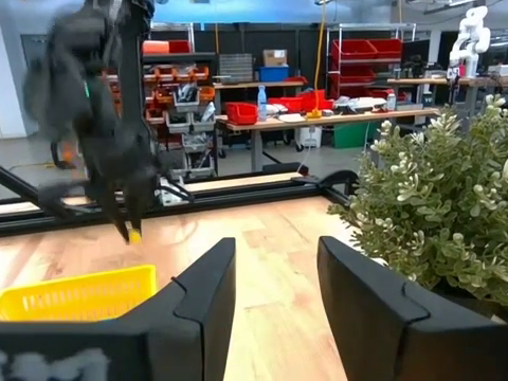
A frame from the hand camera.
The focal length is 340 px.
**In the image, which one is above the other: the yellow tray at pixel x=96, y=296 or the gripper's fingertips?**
The gripper's fingertips.

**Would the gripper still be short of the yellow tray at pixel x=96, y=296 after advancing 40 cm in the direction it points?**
No.

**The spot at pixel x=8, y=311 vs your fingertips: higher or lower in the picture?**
Lower.

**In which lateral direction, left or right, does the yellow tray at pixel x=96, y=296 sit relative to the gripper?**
Left.

